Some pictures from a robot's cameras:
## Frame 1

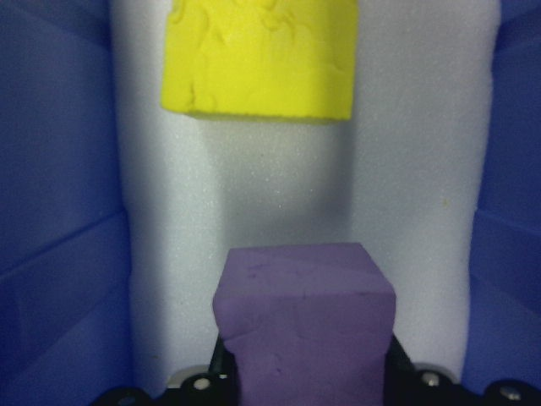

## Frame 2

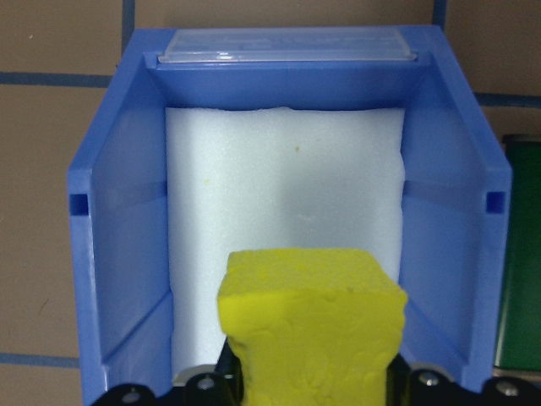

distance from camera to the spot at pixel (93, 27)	32 centimetres
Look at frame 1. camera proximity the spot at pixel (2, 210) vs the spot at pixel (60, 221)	the spot at pixel (2, 210)
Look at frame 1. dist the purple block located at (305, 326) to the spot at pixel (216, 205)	8 centimetres
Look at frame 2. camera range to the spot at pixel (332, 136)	29 centimetres
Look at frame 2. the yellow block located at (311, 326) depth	12 centimetres
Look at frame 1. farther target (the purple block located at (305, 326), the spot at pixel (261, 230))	the spot at pixel (261, 230)
